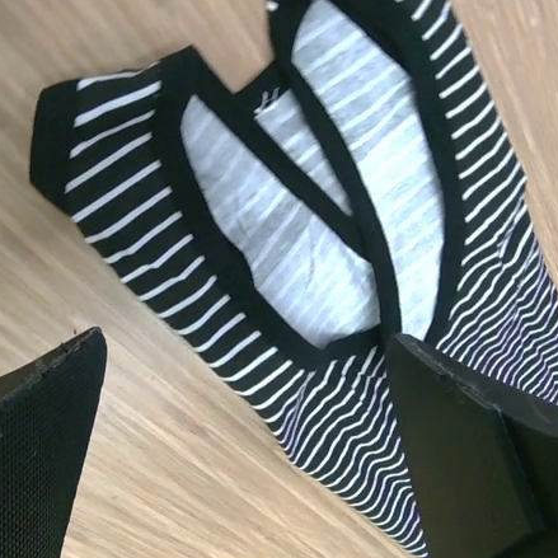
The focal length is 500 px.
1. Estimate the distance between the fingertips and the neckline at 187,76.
0.095 m
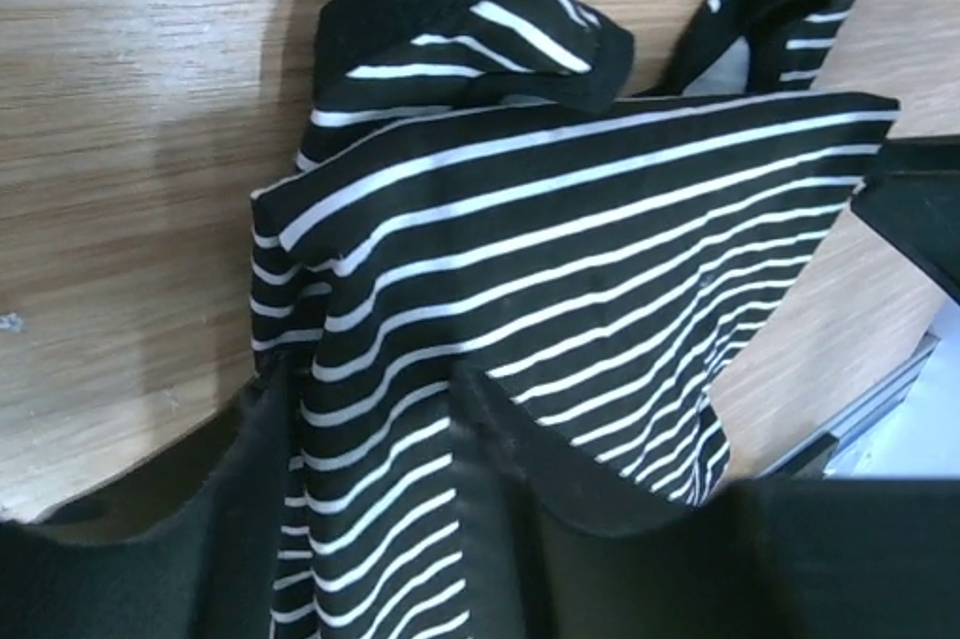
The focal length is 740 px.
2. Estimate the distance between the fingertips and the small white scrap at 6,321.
0.067 m
